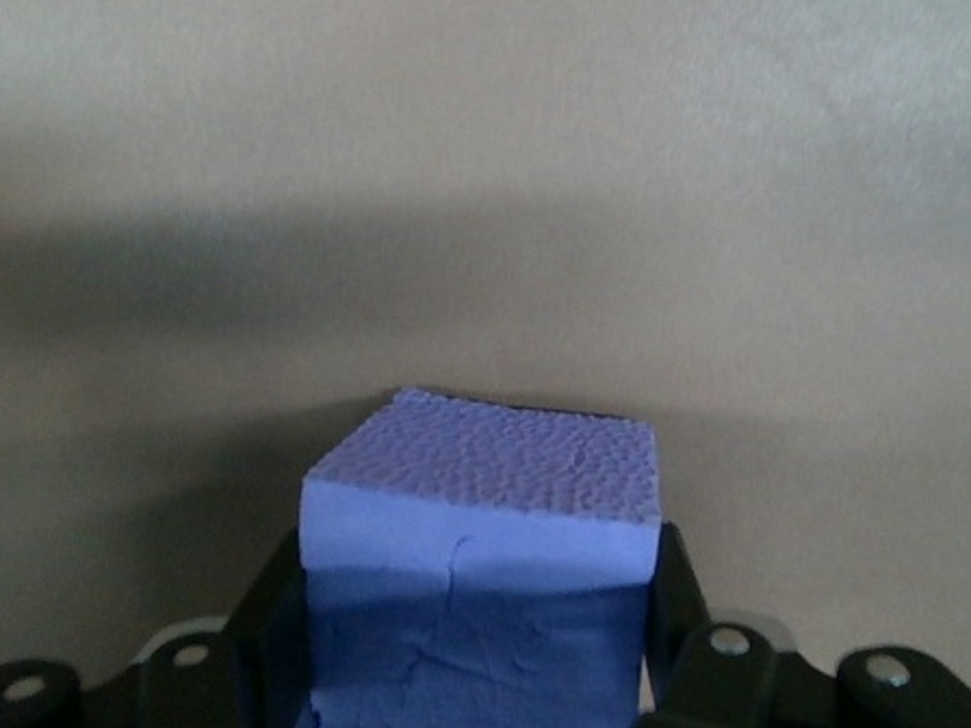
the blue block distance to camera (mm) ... 135
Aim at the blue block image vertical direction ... up
